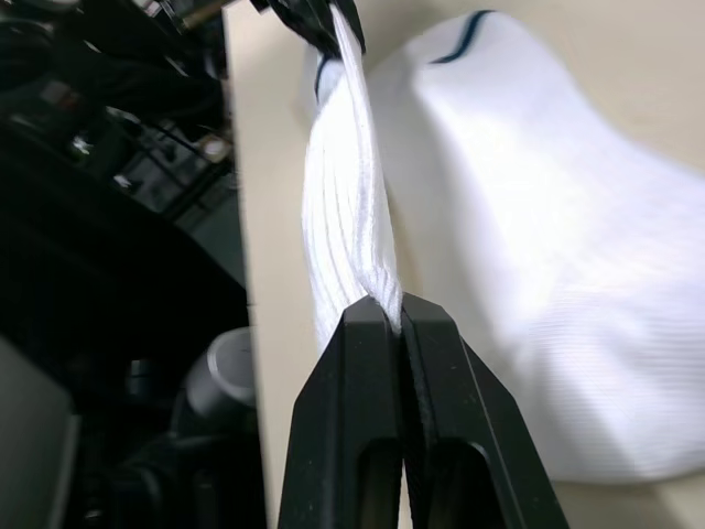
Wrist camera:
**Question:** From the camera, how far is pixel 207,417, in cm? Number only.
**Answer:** 35.0

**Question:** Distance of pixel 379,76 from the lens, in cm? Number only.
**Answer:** 22.6

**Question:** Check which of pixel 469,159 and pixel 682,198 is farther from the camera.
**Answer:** pixel 469,159

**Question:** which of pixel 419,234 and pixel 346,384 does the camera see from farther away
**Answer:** pixel 419,234

